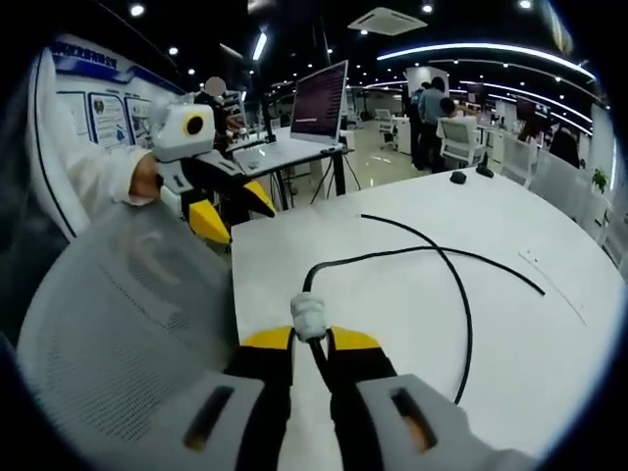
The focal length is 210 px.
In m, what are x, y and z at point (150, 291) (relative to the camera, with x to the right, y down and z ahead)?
(-0.208, 0.070, 0.196)

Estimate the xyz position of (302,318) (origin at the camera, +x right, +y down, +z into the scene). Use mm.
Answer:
(-7, 50, 119)

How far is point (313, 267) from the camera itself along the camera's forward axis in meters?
0.35

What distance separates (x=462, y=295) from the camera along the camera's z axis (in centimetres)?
26.1

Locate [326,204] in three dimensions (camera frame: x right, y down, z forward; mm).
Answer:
(34, -91, 574)

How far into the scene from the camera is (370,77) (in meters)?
4.51

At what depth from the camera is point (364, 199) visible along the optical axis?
570mm

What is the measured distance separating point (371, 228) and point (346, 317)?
0.24m

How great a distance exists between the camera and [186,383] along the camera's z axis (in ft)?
0.53

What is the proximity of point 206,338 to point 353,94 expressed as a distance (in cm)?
640.3

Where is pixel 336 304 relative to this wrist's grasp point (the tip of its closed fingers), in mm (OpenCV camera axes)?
(29, 40, 172)

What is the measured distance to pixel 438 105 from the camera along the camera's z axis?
2062 millimetres

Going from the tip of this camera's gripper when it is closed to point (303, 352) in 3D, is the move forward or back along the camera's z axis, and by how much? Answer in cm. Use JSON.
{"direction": "forward", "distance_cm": 11.2}

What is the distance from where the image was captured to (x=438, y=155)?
2609mm

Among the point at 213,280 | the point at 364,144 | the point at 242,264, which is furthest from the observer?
the point at 364,144

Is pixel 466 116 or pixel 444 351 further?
pixel 466 116

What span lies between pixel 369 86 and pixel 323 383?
21.727 feet

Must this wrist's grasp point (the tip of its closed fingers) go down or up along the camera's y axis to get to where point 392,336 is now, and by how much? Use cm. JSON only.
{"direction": "down", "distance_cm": 7.1}

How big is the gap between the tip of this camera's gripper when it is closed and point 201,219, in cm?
15.1

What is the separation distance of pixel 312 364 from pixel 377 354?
7.22 inches

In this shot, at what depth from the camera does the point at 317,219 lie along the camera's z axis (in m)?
0.51

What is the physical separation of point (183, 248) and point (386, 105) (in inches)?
255.93

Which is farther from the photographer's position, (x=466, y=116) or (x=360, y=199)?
(x=466, y=116)

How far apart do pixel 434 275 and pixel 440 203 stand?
30.1cm

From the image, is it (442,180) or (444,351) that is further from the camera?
(442,180)

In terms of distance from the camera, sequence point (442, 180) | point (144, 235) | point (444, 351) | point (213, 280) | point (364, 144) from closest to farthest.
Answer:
point (444, 351) < point (144, 235) < point (213, 280) < point (442, 180) < point (364, 144)

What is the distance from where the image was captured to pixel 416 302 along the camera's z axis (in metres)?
0.28
